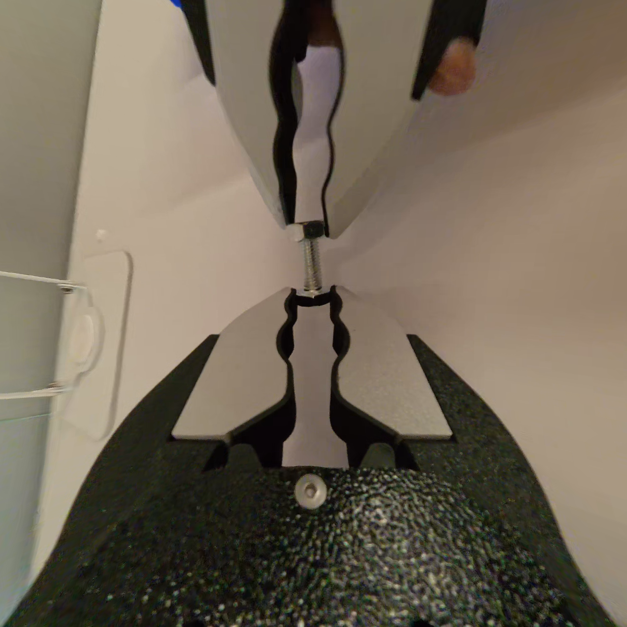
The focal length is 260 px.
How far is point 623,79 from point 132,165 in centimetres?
43.8

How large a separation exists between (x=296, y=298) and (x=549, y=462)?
12.7 cm

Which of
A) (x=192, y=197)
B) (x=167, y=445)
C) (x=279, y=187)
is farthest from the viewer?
(x=192, y=197)

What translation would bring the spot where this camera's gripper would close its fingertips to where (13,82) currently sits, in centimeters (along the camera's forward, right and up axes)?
(23.5, -43.1, 32.3)

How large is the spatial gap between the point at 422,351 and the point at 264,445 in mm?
59

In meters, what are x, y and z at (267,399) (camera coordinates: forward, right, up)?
(0.072, -0.012, -0.024)

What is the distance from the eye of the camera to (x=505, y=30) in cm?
13.7

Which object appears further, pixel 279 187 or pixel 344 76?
pixel 279 187

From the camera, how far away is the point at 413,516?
0.047 meters

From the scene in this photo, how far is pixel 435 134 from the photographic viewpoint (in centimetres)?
14.9

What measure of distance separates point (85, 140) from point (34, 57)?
111 millimetres

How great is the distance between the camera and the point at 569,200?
0.381ft

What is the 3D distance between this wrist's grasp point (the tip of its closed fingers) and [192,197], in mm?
201

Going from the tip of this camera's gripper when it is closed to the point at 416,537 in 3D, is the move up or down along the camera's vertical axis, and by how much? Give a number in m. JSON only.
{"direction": "down", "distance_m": 0.048}

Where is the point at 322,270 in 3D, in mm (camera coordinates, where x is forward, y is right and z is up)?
(177, 6, 29)

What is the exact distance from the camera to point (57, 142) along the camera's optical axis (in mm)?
417

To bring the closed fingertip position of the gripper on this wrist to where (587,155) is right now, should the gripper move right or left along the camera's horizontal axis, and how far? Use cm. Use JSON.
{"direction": "right", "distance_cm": 12.0}

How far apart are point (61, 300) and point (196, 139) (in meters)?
0.348

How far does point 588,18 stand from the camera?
0.394 feet

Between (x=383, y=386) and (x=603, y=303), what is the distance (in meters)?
0.105

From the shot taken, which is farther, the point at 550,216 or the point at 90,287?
the point at 90,287

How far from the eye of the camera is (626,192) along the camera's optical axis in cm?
10.7

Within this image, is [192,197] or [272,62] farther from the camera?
[192,197]

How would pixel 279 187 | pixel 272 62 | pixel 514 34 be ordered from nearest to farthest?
pixel 272 62 → pixel 279 187 → pixel 514 34

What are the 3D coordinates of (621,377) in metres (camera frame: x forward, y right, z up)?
(0.102, 0.119, -0.025)

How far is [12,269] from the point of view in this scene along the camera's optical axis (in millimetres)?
371

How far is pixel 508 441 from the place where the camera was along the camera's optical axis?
6.3 cm
